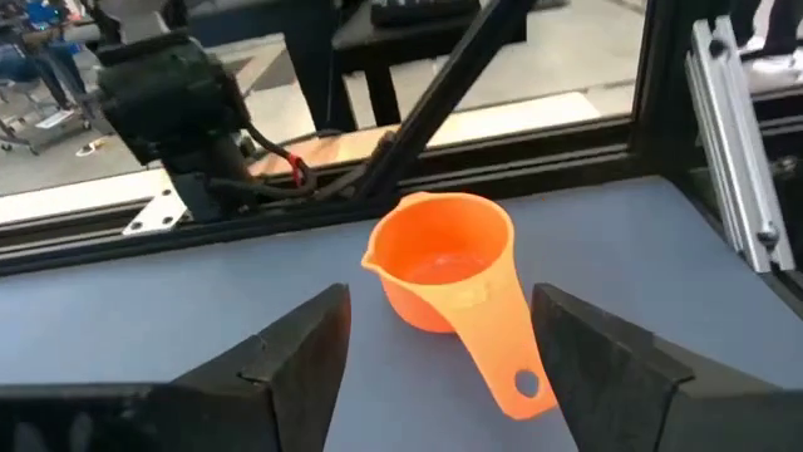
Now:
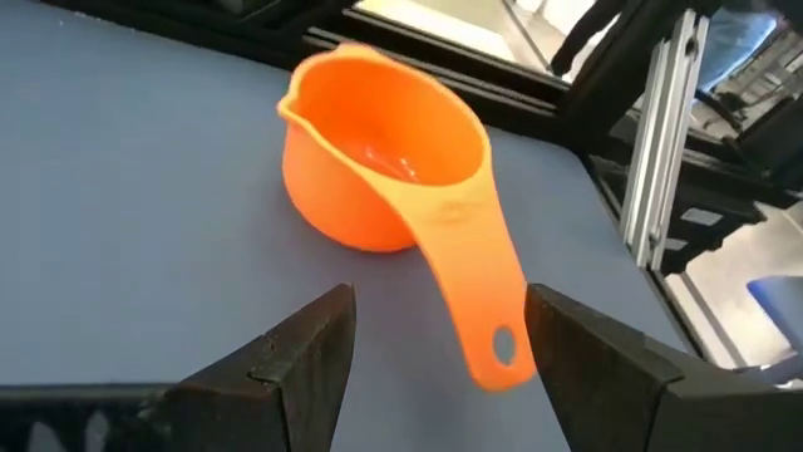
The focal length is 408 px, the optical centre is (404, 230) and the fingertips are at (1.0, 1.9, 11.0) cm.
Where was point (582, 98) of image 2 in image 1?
[645, 126]
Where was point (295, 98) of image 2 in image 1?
[371, 253]
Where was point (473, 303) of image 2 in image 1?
[495, 359]
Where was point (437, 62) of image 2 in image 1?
[506, 156]
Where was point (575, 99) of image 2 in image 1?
[639, 130]
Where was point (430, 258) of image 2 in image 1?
[460, 335]
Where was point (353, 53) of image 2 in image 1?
[411, 203]
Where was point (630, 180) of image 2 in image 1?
[715, 187]
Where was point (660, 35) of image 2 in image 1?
[683, 51]
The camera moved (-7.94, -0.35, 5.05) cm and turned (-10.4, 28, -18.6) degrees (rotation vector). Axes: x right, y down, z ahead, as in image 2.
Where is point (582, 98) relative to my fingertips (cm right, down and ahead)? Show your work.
Match in image 1: (645, 126)
Lens distortion: small
Without the rotation = (645, 126) rotated by (10.4, -28, 18.6) degrees = (458, 111)
Disparity in x = 458 - 582 = -124 px
Pixels from centre = 458 - 404 = 54 px
Depth = (focal length * move right - pixels from centre * move ahead) / disparity = (408 * (-7.94) - 54 * 5.05) / (-124) = (-3239.52 - 272.7) / (-124) = -3512.22 / (-124) = 28.3 cm
Right of the camera: about 12.5 cm
Down from the camera: about -9.2 cm
From the fingertips = (right, down, depth) - fingertips = (12.5, -9.2, 28.3) - (1.0, 1.9, 11.0) = (11.5, -11.1, 17.3) cm
Would closing now pinch that exact spot? no
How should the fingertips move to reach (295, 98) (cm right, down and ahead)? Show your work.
Match in image 1: (371, 253)
Lens distortion: small
Without the rotation = (371, 253) rotated by (10.4, -28, 18.6) degrees = (151, 124)
Disparity in x = 151 - 295 = -144 px
Pixels from centre = 151 - 404 = -253 px
Depth = (focal length * move right - pixels from centre * move ahead) / disparity = (408 * (-7.94) - (-253) * 5.05) / (-144) = (-3239.52 - (-1277.65)) / (-144) = -1961.87 / (-144) = 13.6 cm
Right of the camera = (x - centre x) * depth / focal length = (295 - 404) * 13.6 / 408 = -3.6 cm
Down from the camera = (y - centre y) * depth / focal length = (98 - 230) * 13.6 / 408 = -4.4 cm
From the fingertips = (right, down, depth) - fingertips = (-3.6, -4.4, 13.6) - (1.0, 1.9, 11.0) = (-4.6, -6.3, 2.6) cm
Would closing now pinch that exact spot? no
